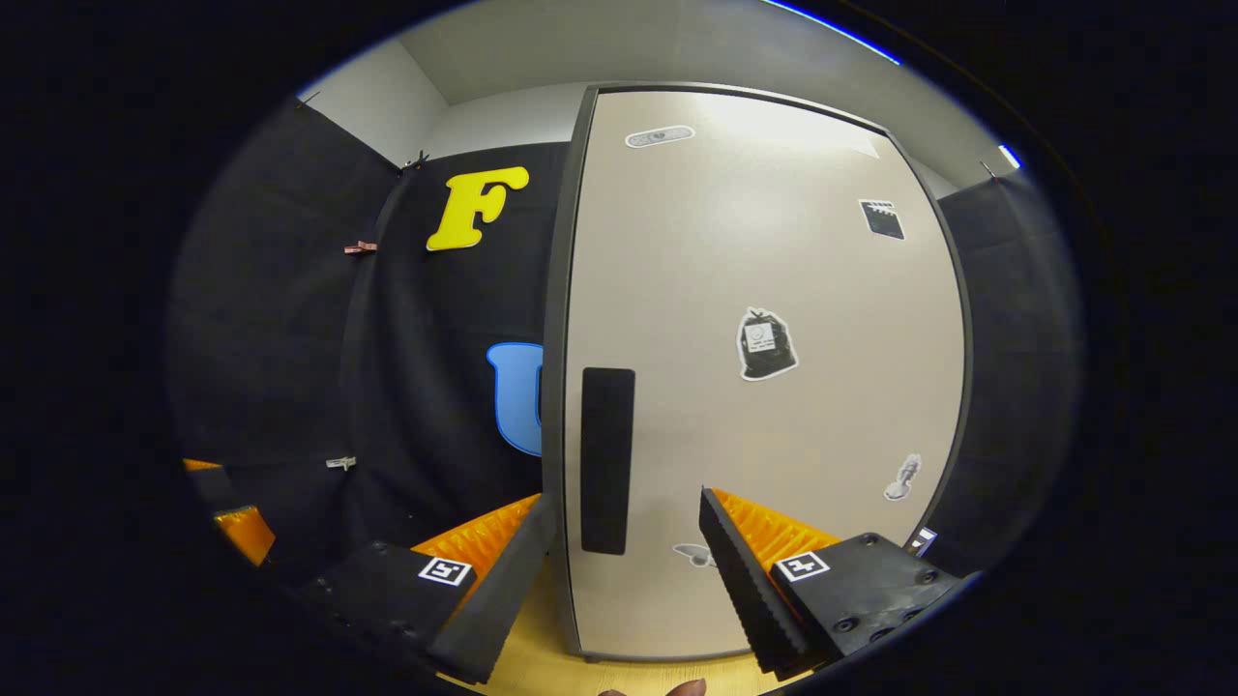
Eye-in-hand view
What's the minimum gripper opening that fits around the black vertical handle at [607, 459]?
Somewhere near 1.3 inches.
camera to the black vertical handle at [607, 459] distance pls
Approximately 7.4 inches.
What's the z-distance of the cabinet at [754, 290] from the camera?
The depth is 7.1 inches.
